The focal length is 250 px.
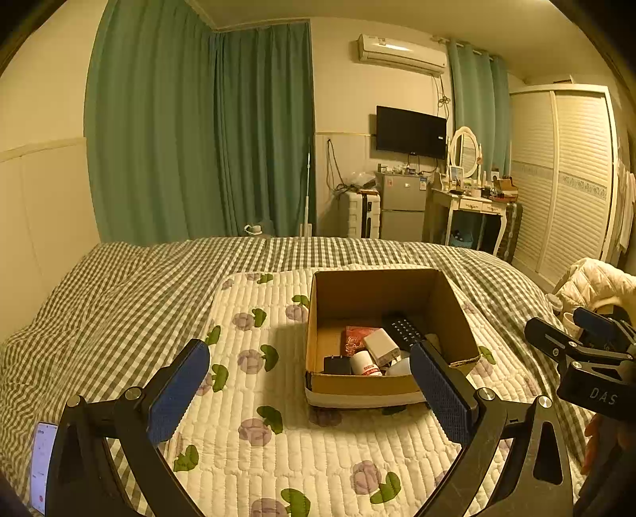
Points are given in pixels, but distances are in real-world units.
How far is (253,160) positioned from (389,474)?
238.3cm

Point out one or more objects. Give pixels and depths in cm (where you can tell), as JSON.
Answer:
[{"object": "open cardboard box", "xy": [453, 318], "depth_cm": 31.2}, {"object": "red packet", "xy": [356, 338], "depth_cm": 38.9}, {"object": "white block", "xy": [382, 346], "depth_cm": 33.6}, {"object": "phone", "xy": [42, 465]}, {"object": "black adapter", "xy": [336, 364], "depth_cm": 32.2}, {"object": "black remote", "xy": [404, 328], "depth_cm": 37.2}]

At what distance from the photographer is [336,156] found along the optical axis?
80.66 inches

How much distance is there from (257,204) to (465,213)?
2108mm

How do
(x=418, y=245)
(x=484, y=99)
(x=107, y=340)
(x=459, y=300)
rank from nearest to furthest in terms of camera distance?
(x=107, y=340), (x=459, y=300), (x=418, y=245), (x=484, y=99)

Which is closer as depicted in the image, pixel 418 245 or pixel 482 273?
pixel 482 273

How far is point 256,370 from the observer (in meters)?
0.34

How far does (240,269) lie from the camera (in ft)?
1.88

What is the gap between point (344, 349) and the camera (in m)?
0.38

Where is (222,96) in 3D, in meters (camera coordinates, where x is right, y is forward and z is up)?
(-0.813, 1.762, 1.647)

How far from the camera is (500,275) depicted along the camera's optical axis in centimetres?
46.5

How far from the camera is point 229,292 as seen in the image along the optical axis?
0.49 m

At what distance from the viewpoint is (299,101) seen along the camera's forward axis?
1868 millimetres

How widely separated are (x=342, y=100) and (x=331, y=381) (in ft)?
7.61

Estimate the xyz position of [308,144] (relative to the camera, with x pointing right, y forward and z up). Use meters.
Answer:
(-0.003, 2.071, 1.187)

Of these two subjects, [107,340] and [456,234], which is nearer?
[107,340]

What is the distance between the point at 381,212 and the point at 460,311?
68.12 inches

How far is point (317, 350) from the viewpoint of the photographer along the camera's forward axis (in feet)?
1.27
